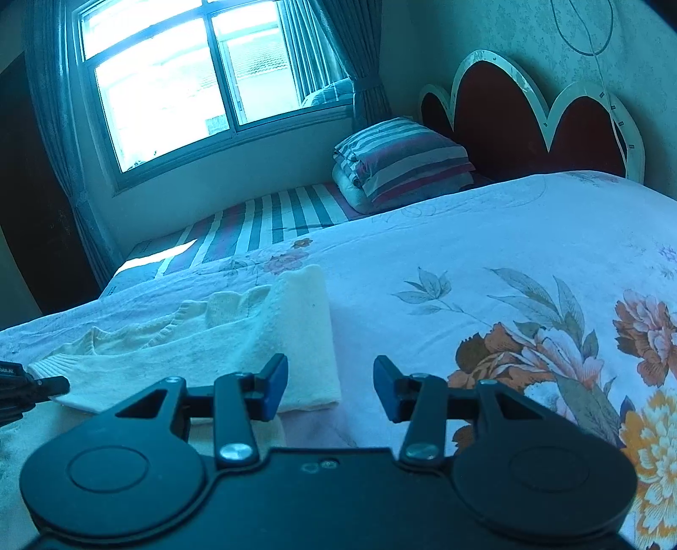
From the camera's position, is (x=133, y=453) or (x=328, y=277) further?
(x=328, y=277)

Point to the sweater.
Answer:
(295,338)

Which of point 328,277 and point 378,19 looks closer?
point 328,277

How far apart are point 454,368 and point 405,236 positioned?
8.62 inches

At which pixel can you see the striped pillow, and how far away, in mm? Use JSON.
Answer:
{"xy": [402, 156], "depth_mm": 1196}

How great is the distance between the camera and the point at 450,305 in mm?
269

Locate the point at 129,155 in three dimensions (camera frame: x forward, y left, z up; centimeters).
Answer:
(166.7, 135.8, 88.6)

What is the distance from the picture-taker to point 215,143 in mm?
1731

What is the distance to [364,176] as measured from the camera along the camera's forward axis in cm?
126.8

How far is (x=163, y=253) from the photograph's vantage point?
1537 millimetres

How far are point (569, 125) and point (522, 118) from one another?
0.258 m

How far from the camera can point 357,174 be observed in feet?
4.230

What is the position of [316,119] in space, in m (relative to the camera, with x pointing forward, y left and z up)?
(1.767, 0.090, 1.043)

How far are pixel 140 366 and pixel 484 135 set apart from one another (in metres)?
1.555

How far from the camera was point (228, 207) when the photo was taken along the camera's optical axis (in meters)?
1.904

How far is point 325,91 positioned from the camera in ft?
6.615

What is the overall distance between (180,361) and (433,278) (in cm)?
25.7

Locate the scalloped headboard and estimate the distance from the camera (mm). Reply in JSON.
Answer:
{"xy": [520, 110], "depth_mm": 930}

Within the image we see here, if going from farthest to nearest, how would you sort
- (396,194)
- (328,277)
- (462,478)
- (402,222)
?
(396,194)
(402,222)
(328,277)
(462,478)

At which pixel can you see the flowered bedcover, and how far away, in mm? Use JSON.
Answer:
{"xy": [486, 262], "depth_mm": 307}

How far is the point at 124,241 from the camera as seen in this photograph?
5.971ft
